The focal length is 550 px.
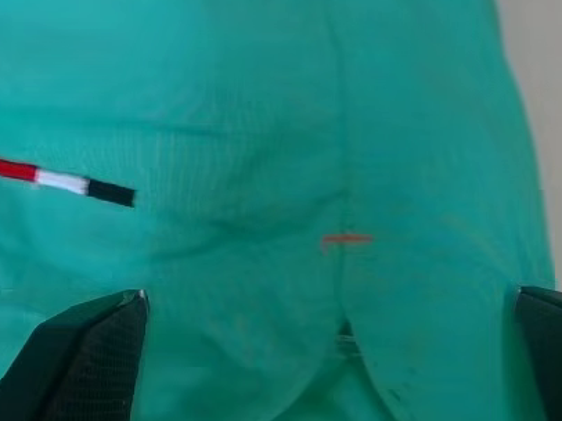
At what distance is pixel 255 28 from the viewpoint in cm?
13.2

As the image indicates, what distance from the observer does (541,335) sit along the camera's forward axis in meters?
0.087

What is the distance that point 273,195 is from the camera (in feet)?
0.377

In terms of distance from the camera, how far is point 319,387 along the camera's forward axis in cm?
9.9

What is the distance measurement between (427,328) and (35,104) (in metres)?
0.099

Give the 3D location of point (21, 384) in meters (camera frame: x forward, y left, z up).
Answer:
(0.065, 0.032, -0.021)

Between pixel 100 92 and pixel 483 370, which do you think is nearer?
pixel 483 370

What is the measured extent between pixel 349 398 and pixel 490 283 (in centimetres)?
3.4

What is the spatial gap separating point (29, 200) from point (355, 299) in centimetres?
7.4

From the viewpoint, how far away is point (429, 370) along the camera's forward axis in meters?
0.096

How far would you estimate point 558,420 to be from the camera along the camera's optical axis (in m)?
0.083

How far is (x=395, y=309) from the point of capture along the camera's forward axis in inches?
4.00

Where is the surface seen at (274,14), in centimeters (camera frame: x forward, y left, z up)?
(13.4, 0.1, 4.6)

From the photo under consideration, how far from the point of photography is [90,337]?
75 millimetres

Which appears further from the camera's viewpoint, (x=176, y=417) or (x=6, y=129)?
(x=6, y=129)

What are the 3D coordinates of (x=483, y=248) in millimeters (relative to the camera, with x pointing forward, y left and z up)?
(103, -39, -7)

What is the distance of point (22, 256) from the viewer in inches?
4.54

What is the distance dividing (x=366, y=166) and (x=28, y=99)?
7.8 centimetres

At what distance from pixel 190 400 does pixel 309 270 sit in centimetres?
3.4

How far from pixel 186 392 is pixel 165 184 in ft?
0.143

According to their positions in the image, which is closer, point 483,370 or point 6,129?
point 483,370
